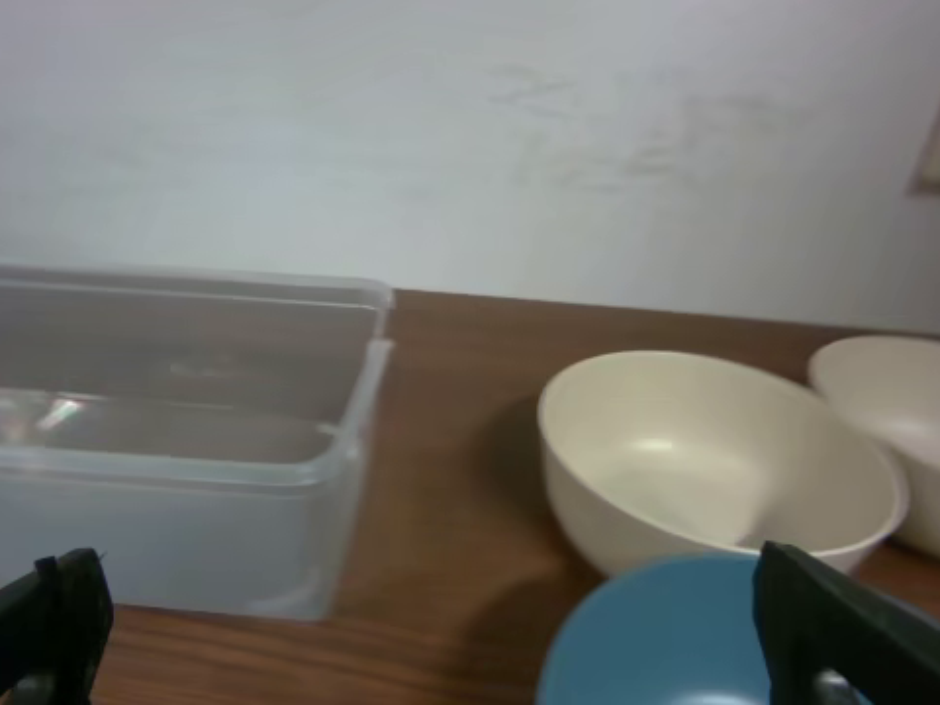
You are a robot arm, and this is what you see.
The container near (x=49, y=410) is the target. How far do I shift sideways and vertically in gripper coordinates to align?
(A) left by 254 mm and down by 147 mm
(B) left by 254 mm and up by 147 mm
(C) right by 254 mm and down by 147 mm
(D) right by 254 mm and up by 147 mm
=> A
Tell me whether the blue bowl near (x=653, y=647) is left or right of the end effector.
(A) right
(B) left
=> A
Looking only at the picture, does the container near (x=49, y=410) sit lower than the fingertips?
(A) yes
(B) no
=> B
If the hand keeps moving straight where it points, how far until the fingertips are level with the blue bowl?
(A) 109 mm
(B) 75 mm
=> A
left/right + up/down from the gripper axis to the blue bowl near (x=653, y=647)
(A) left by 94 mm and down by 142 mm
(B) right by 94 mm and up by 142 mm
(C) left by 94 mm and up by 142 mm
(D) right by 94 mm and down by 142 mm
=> D
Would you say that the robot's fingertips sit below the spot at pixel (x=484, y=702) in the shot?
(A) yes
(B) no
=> B
